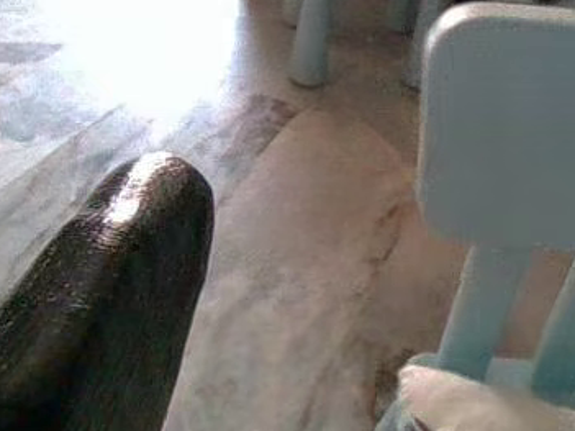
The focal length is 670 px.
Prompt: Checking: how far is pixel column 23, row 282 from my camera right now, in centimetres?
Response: 7.4 centimetres

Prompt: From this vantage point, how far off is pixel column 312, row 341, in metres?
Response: 0.970 metres

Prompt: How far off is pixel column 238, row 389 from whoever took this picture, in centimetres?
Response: 92.1 centimetres

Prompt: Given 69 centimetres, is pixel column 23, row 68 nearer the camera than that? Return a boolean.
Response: False

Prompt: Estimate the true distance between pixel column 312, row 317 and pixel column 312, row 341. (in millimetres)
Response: 42 millimetres

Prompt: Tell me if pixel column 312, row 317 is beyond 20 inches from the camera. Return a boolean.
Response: True

